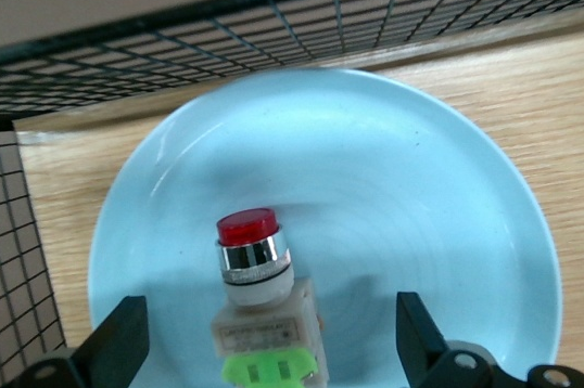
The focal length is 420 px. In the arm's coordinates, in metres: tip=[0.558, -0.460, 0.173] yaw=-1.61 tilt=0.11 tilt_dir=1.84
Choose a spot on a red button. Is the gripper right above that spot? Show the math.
Red button: at (259, 297)
Spot straight below the gripper: (274, 303)
Error right in the picture ≈ -0.004 m
Error up in the picture ≈ 0.006 m
Picture right, in the arm's axes = (cos(yaw), sin(yaw)) = (cos(-1.61), sin(-1.61)) = (-0.039, -0.999)
Picture up, in the arm's axes = (-sin(yaw), cos(yaw)) = (0.999, -0.039)
Move = error right × picture right + error up × picture up = -0.004 × (-0.039, -0.999) + 0.006 × (0.999, -0.039) = (0.006, 0.004) m
New position = tip + move = (0.558, -0.460) + (0.006, 0.004) = (0.564, -0.456) m
Distance to move = √(0.006² + 0.004²) = 0.007 m
Lined up (within 0.02 m)? 0.007 < 0.02, so yes
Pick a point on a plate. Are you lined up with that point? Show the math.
Plate: at (417, 205)
Spot straight below the gripper: (274, 303)
Error right in the picture ≈ 0.058 m
Error up in the picture ≈ 0.034 m
Picture right, in the arm's axes = (cos(yaw), sin(yaw)) = (cos(-1.61), sin(-1.61)) = (-0.039, -0.999)
Picture up, in the arm's axes = (-sin(yaw), cos(yaw)) = (0.999, -0.039)
Move = error right × picture right + error up × picture up = 0.058 × (-0.039, -0.999) + 0.034 × (0.999, -0.039) = (0.032, -0.059) m
New position = tip + move = (0.558, -0.460) + (0.032, -0.059) = (0.590, -0.519) m
Distance to move = √(0.032² + (-0.059)²) = 0.067 m
Lined up (within 0.02 m)? 0.067 ≥ 0.02, so no
